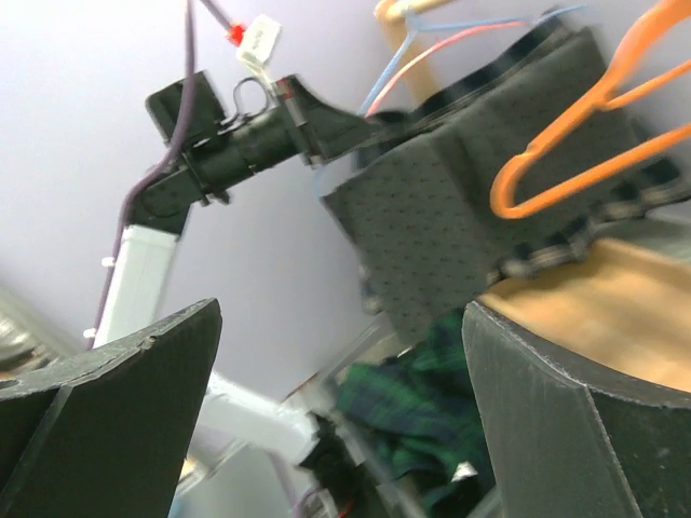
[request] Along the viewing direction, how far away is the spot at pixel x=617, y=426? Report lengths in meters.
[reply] 0.060 meters
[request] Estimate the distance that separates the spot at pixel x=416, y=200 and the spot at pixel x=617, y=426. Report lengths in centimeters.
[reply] 47.4 centimeters
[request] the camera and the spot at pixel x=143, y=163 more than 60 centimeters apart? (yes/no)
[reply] Yes
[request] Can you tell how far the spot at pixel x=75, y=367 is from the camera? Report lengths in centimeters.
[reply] 8.6 centimeters
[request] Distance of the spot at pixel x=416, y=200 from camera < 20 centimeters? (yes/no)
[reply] No
